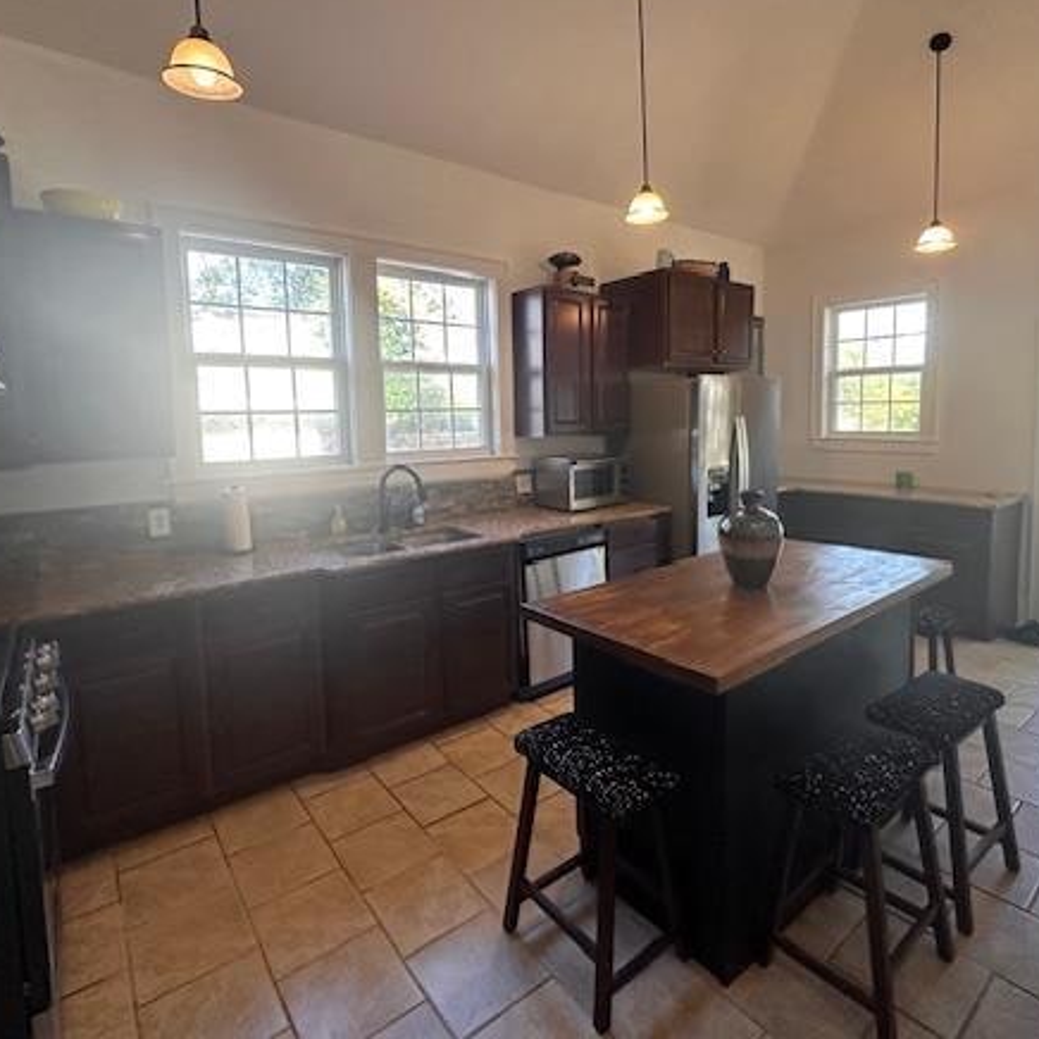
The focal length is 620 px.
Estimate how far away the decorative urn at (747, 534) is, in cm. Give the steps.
Opposite edges: (759, 492), (736, 587)
True size ≈ 31.7 cm
Size in pixels = sqrt((759 - 736)^2 + (587 - 492)^2) = 98 px
Distance = focal length * true size / size in pixels = 620 * 31.7 / 98 = 200.6 cm
